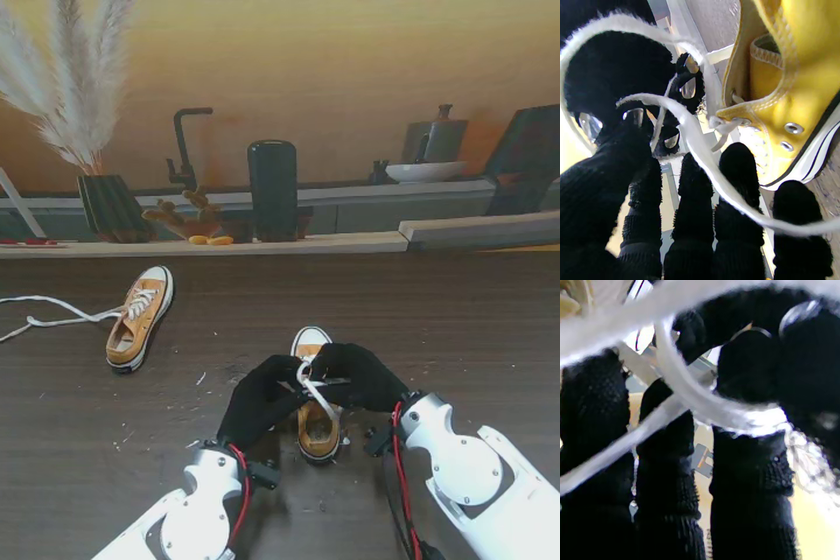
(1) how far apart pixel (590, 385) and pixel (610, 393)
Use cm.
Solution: around 0.6 cm
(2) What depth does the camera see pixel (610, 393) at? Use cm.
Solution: around 10.1 cm
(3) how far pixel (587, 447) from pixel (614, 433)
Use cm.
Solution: around 1.0 cm
